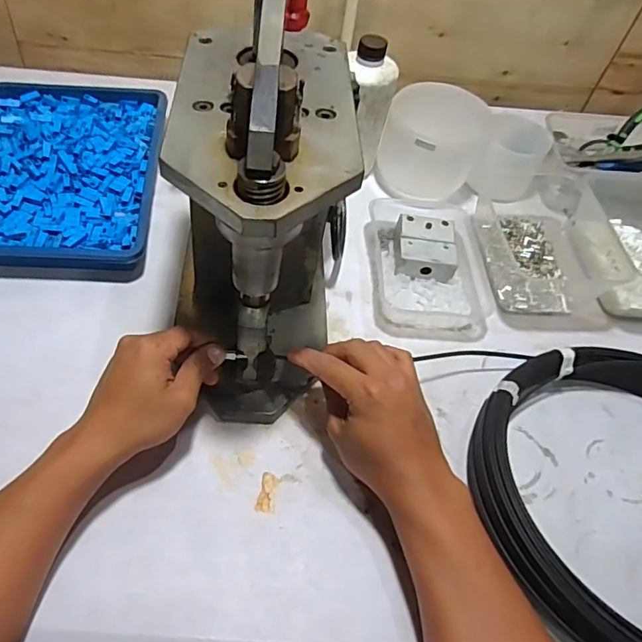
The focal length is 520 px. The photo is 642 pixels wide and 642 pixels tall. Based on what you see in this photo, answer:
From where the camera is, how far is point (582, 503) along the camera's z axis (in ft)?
1.53

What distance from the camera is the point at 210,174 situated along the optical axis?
1.062 feet

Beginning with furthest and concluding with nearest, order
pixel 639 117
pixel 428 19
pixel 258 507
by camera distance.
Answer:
pixel 428 19 → pixel 639 117 → pixel 258 507

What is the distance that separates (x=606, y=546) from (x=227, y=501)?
0.999ft

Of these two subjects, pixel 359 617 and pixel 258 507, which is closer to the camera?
pixel 359 617

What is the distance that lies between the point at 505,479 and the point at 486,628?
115mm

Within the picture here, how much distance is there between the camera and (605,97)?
3.209 ft

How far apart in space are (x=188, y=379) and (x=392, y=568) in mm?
214

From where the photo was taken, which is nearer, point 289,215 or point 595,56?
point 289,215

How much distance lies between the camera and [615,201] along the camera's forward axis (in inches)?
27.35

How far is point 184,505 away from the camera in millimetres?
407

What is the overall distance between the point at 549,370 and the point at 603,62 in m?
0.69

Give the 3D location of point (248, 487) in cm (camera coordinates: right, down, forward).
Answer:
(-6.4, 14.0, 42.6)

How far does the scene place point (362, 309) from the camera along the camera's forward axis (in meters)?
0.57

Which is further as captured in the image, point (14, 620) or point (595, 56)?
point (595, 56)

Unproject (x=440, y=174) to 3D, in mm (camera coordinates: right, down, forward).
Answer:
(147, -187, 697)

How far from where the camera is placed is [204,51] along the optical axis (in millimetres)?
421

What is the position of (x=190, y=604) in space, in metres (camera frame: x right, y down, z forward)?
(-0.096, 0.206, 0.362)

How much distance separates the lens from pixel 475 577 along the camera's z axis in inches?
14.08

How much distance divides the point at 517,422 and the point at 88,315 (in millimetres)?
433

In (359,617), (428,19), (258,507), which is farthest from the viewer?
(428,19)

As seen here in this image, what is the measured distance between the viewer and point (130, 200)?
1.921 feet

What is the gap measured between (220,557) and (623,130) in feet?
2.29
